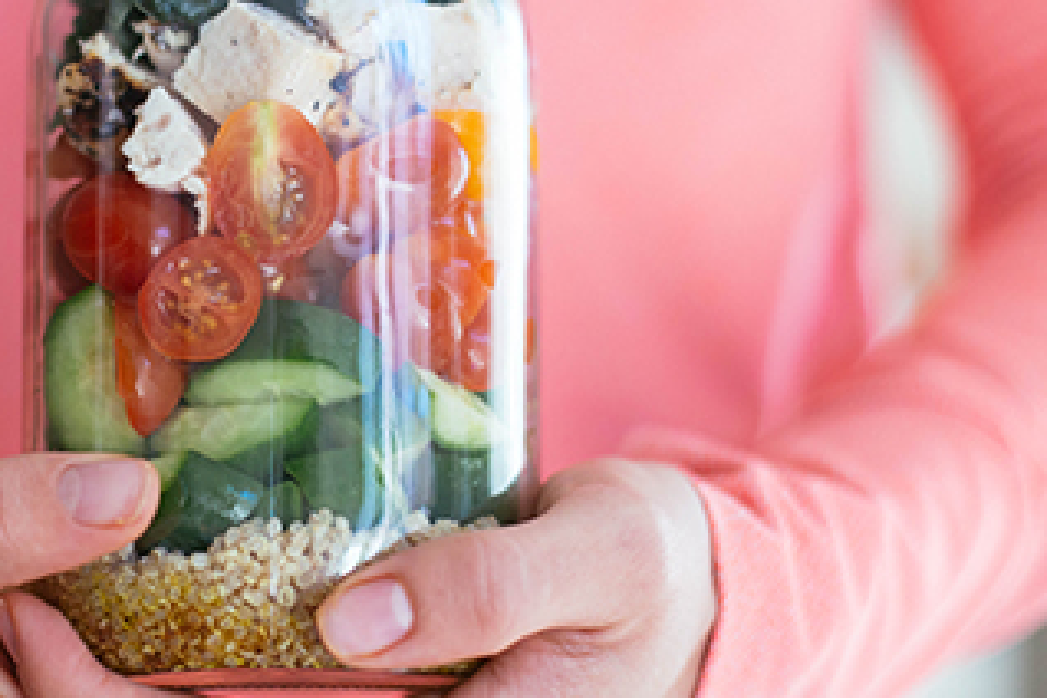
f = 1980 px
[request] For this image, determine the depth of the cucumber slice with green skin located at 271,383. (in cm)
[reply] It's roughly 34.9 centimeters from the lens.
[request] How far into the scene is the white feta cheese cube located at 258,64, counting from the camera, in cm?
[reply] The camera is 34.4 centimeters from the white feta cheese cube located at 258,64.
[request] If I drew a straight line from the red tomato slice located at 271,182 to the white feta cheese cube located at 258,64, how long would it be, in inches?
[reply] Straight line: 0.8 inches.
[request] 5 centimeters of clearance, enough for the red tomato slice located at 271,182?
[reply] yes
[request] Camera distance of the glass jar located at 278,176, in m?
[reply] Roughly 0.346 meters from the viewpoint.
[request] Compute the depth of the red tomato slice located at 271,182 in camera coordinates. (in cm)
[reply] The camera is 34.6 centimeters from the red tomato slice located at 271,182.
